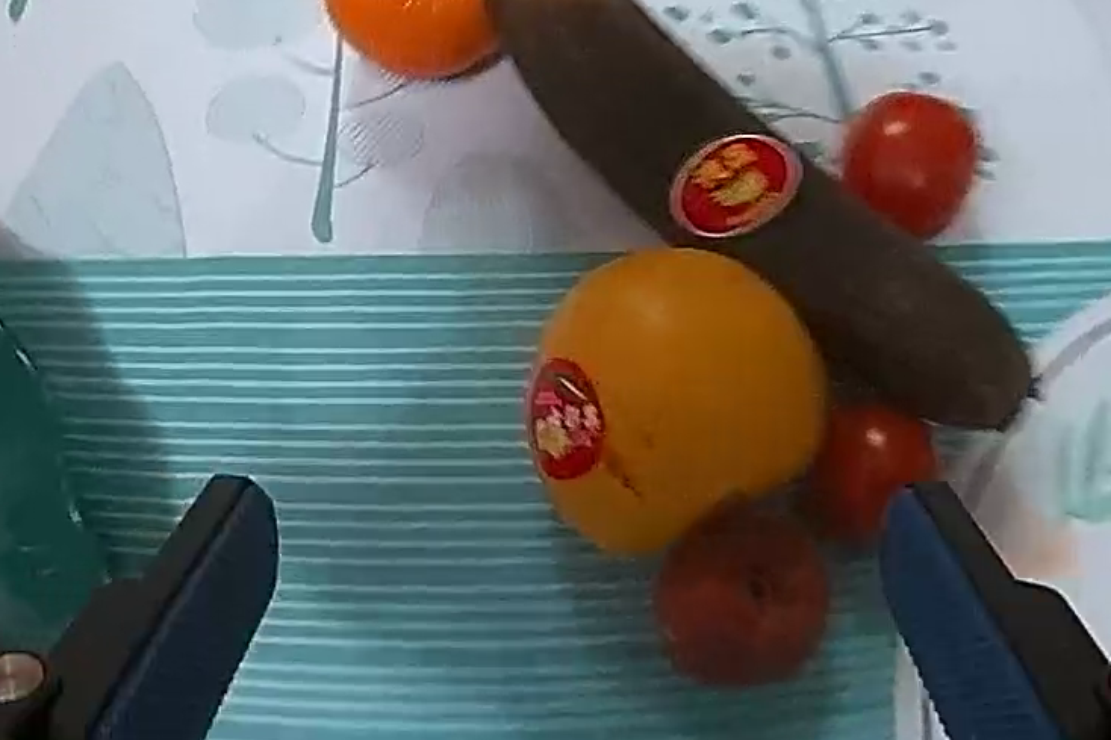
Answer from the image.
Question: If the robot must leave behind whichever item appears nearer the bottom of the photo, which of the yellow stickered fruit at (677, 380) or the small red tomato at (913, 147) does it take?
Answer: the small red tomato

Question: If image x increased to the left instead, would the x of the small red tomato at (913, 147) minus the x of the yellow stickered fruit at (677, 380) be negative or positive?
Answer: negative

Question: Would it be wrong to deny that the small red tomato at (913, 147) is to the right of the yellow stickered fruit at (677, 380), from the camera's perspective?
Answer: yes

